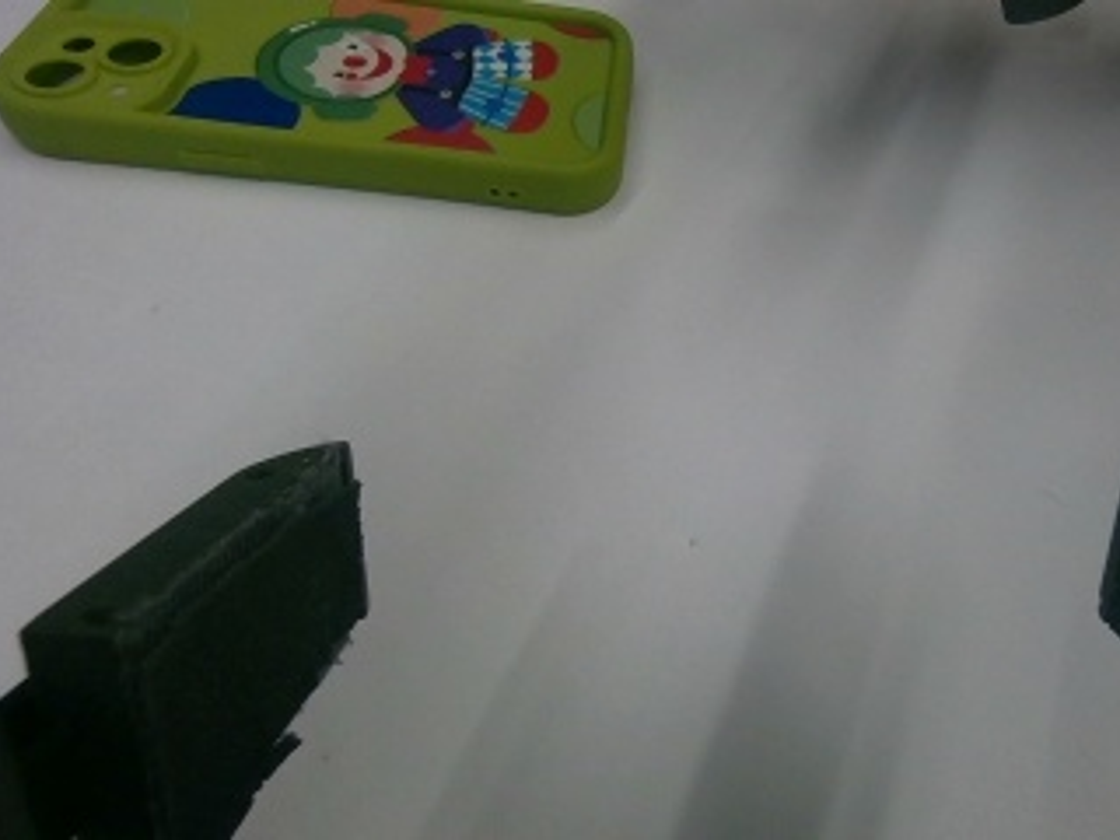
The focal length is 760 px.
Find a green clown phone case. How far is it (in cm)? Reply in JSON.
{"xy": [446, 96], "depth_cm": 19.5}
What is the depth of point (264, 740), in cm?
7.2
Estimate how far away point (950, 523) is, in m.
0.16
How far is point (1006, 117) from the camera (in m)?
0.24
